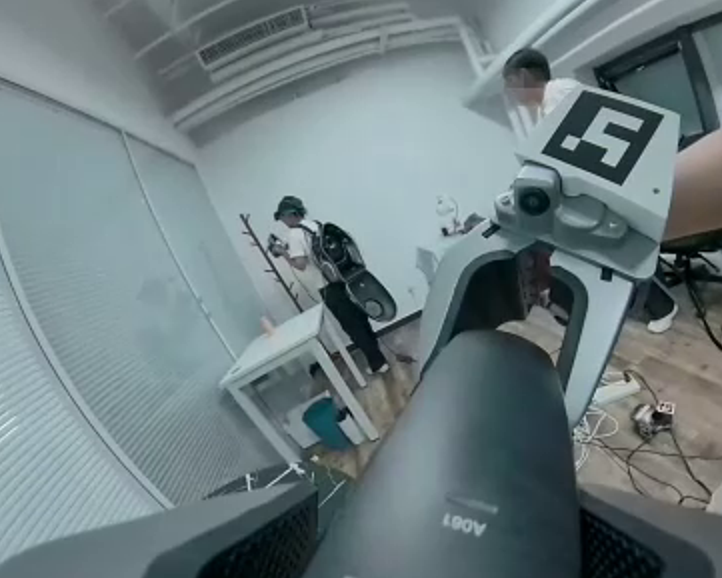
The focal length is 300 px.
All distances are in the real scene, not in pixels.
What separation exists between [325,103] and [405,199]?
126.5 centimetres

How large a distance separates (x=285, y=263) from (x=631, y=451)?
2889 mm

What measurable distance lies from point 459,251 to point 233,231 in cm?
304.2

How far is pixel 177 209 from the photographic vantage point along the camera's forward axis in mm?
2068

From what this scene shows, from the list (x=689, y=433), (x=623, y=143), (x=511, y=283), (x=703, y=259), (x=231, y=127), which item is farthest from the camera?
(x=231, y=127)

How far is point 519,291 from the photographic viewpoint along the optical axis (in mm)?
201

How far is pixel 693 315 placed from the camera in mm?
1131

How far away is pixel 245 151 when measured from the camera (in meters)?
2.905

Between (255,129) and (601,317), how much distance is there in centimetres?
340.8

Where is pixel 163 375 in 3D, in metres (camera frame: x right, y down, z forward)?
(-0.867, 0.332, 1.213)

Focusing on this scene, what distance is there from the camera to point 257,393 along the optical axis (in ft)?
6.012

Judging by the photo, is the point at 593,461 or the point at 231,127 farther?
the point at 231,127

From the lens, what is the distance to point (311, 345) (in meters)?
1.542

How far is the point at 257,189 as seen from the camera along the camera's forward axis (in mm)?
2931

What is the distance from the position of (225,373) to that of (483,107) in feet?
11.687

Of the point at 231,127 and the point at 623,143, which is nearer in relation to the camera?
the point at 623,143

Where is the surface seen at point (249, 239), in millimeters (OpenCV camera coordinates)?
(-1057, -481, 2917)

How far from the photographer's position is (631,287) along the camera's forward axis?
116 mm

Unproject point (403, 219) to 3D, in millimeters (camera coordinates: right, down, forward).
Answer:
(412, -724, 3099)

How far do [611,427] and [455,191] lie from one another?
2.761 meters

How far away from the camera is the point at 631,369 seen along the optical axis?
1085 mm

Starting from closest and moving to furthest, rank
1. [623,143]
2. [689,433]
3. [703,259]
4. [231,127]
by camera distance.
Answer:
[623,143]
[689,433]
[703,259]
[231,127]

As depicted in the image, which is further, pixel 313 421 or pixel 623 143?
pixel 313 421
